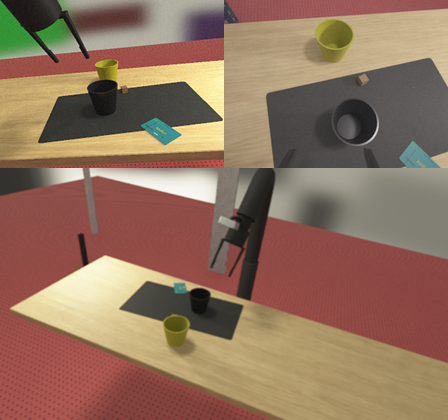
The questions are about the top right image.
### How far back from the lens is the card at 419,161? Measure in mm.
337 mm

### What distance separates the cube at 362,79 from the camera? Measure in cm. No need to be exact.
39 cm

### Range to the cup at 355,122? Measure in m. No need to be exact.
0.36 m

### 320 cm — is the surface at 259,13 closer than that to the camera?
yes

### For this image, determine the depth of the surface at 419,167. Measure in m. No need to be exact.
0.33 m

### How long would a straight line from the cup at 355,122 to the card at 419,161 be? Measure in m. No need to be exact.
0.16 m

